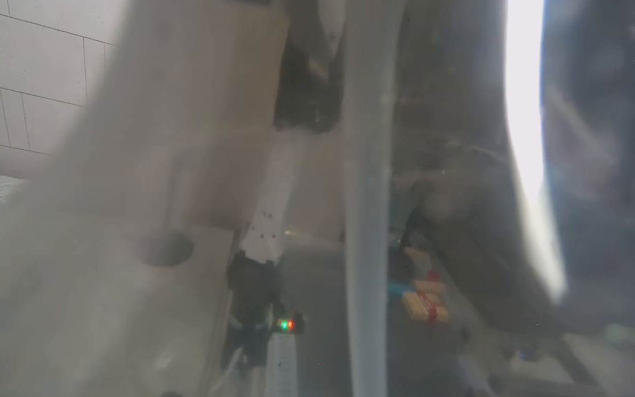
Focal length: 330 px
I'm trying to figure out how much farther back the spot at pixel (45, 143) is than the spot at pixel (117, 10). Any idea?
3.7 in
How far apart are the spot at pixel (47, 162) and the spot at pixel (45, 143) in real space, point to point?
1.5 in
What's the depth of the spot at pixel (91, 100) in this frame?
26.1 in
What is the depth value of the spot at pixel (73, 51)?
24.4 in
